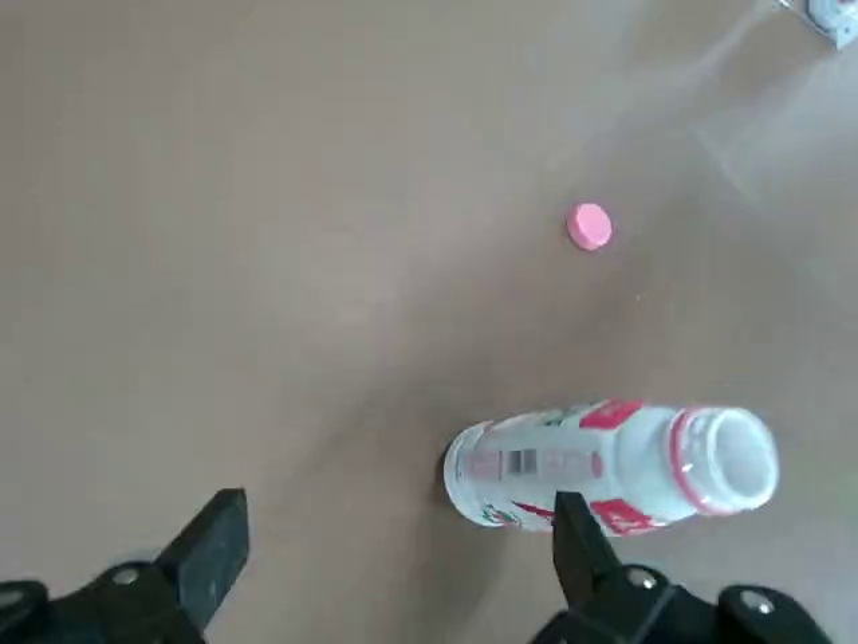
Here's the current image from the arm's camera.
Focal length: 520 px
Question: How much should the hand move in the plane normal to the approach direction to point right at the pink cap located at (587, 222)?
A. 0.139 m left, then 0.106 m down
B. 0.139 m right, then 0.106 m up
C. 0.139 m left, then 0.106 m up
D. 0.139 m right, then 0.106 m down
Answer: B

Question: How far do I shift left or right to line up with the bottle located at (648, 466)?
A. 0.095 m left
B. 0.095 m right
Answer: B

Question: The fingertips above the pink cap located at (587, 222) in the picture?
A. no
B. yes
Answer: A

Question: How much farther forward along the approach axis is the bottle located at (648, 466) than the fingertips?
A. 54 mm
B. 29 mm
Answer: A

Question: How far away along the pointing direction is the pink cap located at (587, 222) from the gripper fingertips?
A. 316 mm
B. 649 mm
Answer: A

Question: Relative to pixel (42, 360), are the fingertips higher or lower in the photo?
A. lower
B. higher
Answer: A

